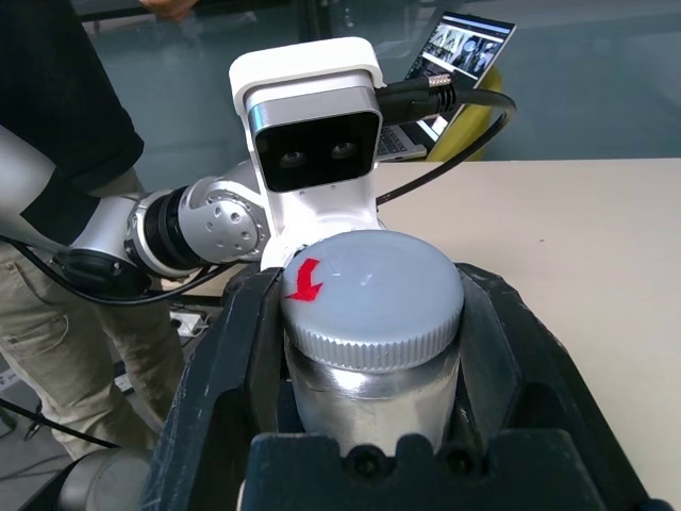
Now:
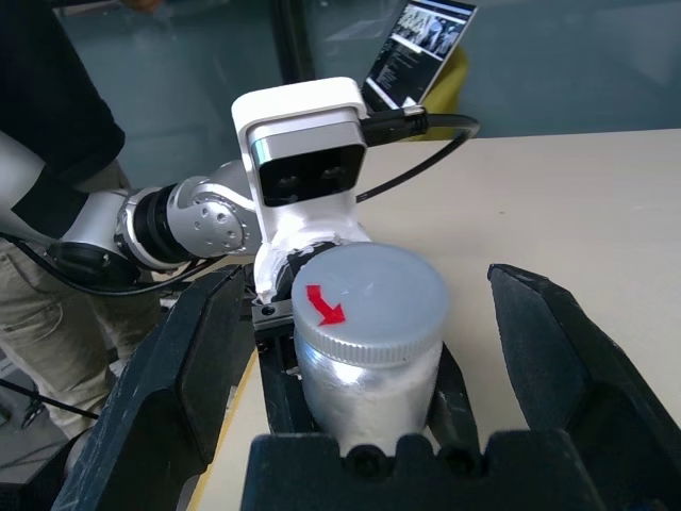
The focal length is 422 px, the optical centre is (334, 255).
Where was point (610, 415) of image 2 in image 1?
on the gripper
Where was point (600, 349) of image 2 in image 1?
on the gripper
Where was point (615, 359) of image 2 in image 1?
on the gripper
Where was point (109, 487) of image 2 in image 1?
on the gripper
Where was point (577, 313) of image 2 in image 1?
on the gripper
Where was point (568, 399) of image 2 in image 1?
on the gripper
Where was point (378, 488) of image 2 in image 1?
on the gripper
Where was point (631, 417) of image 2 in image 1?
on the gripper
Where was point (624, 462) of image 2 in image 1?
on the gripper
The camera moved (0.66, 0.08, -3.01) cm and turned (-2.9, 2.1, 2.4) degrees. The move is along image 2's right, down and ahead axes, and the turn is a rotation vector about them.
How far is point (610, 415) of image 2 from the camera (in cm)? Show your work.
Match in image 1: it moves with the camera, so can't triangulate
Depth ~ 7.5 cm
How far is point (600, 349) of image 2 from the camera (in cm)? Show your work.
Match in image 1: it moves with the camera, so can't triangulate
Depth ~ 8.2 cm
